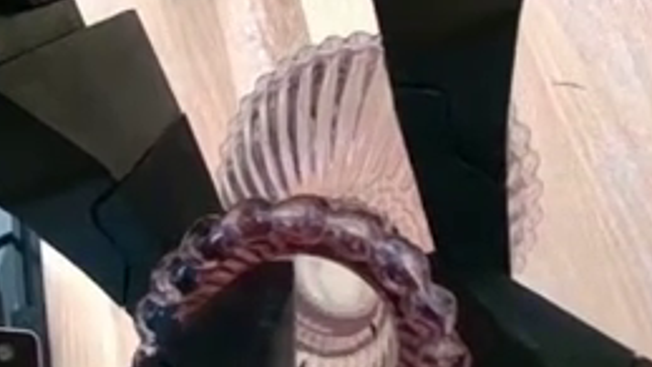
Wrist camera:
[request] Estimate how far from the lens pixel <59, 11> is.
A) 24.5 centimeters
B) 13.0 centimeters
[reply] B
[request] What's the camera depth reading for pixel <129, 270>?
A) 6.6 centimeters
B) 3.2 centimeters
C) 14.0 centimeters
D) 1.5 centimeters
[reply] C
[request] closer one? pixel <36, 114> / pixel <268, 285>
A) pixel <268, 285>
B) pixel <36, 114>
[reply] A
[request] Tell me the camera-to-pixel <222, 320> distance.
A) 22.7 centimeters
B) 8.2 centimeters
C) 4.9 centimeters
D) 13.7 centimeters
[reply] B
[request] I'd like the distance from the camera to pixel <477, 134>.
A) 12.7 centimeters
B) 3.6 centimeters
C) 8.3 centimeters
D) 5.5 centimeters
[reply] A
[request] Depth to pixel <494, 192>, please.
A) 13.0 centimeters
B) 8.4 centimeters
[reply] A
